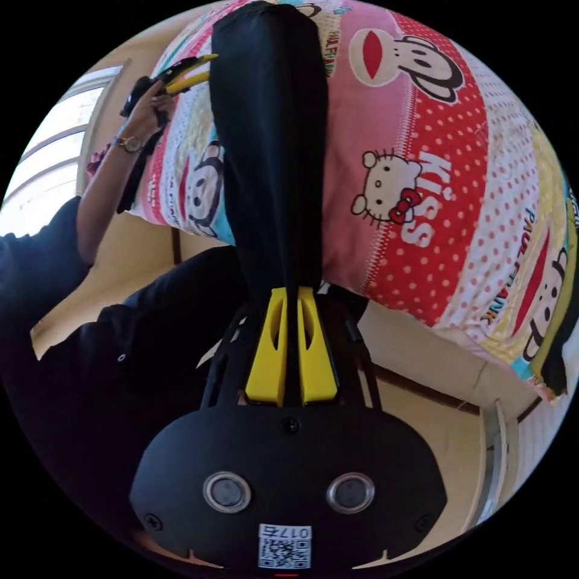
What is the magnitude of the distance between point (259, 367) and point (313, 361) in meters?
0.024

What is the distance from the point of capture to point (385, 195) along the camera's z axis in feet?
0.426

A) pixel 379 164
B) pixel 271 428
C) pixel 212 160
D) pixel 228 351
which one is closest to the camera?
pixel 271 428

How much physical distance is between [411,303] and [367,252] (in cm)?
7.7

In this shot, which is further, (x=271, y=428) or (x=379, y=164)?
(x=379, y=164)

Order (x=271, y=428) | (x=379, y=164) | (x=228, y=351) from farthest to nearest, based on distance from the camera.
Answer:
(x=379, y=164)
(x=228, y=351)
(x=271, y=428)

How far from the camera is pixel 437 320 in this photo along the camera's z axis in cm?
14.8

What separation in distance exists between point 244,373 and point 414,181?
20.2cm

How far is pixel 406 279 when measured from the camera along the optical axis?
0.483ft

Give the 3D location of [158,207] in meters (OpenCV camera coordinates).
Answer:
(-0.367, -0.244, 0.347)

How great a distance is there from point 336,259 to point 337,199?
0.206ft

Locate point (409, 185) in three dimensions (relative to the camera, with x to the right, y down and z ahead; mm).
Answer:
(114, -104, 115)

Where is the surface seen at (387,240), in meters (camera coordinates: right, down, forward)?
(0.095, -0.053, 0.143)

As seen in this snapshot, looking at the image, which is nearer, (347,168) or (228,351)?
(228,351)

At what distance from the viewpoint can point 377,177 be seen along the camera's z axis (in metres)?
0.127

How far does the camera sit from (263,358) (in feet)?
0.235

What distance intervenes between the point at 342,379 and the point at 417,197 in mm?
169

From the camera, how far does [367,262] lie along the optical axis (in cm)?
16.1

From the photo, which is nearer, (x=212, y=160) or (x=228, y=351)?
(x=228, y=351)

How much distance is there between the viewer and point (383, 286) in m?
0.164

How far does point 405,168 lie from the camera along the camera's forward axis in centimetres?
11.1

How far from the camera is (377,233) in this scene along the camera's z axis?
145mm

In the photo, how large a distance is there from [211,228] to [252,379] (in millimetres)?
273
